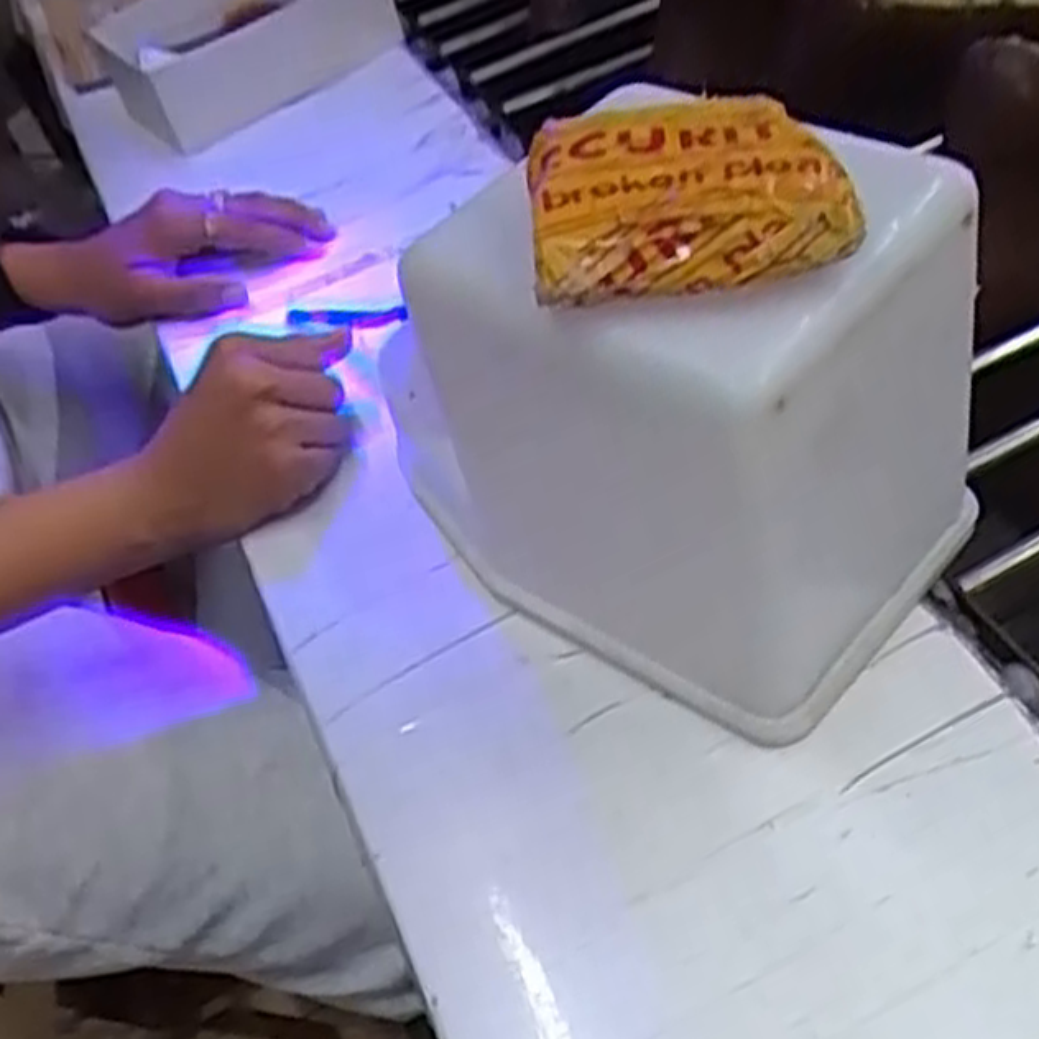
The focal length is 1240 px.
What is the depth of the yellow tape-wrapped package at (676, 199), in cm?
37.6
